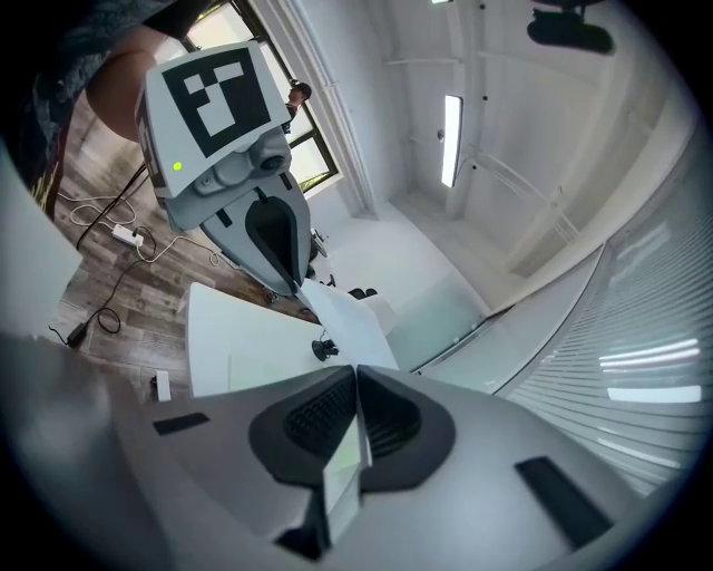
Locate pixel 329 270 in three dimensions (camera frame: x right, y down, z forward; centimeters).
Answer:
(-48.1, -24.2, 288.6)

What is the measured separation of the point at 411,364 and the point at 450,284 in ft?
4.458

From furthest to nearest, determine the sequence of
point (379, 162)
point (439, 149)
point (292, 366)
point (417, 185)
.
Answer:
1. point (417, 185)
2. point (379, 162)
3. point (439, 149)
4. point (292, 366)

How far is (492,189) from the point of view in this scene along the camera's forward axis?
1828 mm

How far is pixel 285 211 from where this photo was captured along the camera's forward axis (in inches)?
5.40

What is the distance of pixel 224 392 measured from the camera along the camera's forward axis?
239mm

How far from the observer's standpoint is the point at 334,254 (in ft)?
10.106

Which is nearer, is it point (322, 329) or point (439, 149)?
point (322, 329)

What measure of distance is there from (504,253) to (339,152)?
3.322 m

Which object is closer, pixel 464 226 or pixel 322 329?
pixel 322 329

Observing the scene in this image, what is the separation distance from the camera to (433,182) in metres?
2.688

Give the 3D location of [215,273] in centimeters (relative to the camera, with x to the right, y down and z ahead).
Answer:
(-126.6, -9.4, 123.6)

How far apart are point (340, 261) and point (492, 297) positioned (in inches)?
104.23

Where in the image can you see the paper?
(354, 325)

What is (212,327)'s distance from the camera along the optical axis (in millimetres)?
297

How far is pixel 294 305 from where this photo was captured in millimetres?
2314

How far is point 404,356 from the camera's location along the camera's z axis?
2249mm

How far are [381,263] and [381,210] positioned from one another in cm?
126.8
